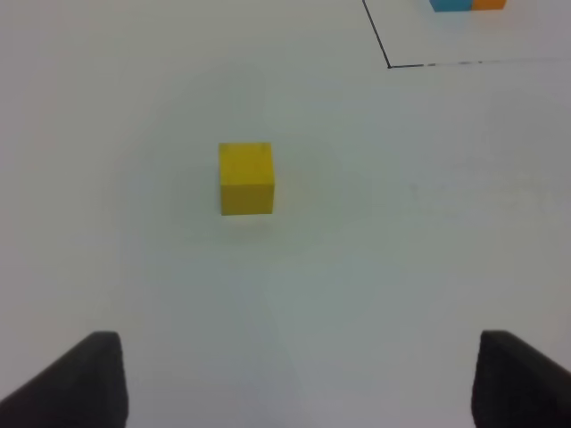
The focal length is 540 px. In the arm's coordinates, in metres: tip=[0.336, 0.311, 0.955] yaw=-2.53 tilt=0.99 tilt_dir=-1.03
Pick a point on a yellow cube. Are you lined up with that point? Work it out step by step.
Yellow cube: pixel (245, 178)
Where the gripper would land if it went straight down: below the image
Error right in the image ~ -0.014 m
Error up in the image ~ 0.188 m
Image right, in the arm's axes = (cos(yaw), sin(yaw)) = (cos(-2.53), sin(-2.53)) = (-0.819, -0.574)
Image up, in the arm's axes = (-sin(yaw), cos(yaw)) = (0.574, -0.819)
Move = error right * image right + error up * image up = -0.014 * (-0.819, -0.574) + 0.188 * (0.574, -0.819) = (0.119, -0.146) m
Goal = tip + move = (0.336, 0.311) + (0.119, -0.146) = (0.455, 0.165) m
Length of the move = sqrt(0.119**2 + (-0.146)**2) = 0.188 m
Lined up (within 0.02 m)? 0.188 >= 0.02, so no
